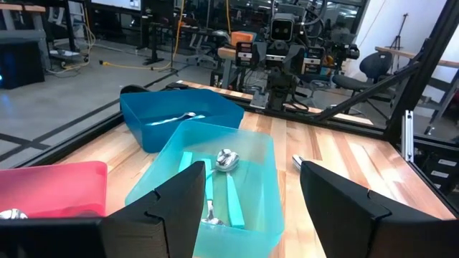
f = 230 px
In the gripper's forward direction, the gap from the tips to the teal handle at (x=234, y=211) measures 0.19 m.
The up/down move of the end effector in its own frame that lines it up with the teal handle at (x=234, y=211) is 0.17 m down.
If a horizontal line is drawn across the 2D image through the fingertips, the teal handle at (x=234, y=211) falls below it.
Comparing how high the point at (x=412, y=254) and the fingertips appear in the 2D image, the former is lower.
